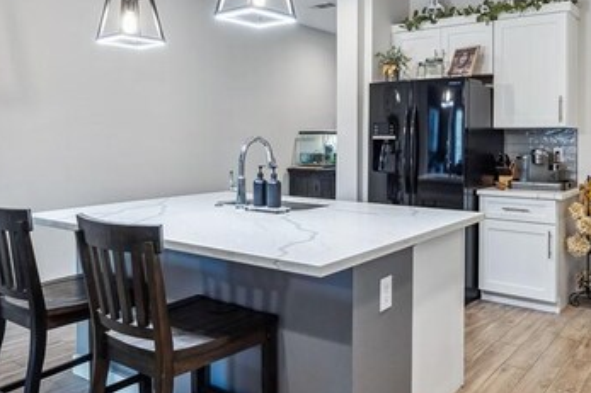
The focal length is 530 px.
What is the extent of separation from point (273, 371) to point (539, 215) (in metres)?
2.44

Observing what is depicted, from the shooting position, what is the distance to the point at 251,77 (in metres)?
5.85

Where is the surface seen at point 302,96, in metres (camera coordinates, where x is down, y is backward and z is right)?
(-1.23, -6.52, 0.10)

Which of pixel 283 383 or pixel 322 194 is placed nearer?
pixel 283 383

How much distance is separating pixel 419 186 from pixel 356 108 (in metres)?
0.93

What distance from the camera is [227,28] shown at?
5.53m

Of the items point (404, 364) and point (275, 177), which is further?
point (275, 177)

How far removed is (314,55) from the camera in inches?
262

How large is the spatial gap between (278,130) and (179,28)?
1631 mm

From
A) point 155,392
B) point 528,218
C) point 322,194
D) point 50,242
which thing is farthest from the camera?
point 322,194

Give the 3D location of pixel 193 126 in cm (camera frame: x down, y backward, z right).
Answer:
(-69, -533, -94)

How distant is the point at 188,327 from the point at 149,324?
217mm

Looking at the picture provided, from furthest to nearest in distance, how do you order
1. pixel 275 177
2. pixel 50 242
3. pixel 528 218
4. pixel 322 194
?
pixel 322 194
pixel 50 242
pixel 528 218
pixel 275 177

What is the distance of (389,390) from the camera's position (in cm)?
212

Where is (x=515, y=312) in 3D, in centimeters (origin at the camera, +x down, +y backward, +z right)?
(85, -381, 162)

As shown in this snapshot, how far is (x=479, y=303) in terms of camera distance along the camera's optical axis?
159 inches

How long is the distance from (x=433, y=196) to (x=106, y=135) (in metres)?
2.71

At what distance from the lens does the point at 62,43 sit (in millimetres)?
4385

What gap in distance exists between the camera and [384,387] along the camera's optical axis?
2.09 metres

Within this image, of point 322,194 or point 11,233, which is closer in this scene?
point 11,233

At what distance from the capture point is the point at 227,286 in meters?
2.38

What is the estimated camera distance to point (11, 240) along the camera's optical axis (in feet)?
7.63

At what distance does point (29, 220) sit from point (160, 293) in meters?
0.76
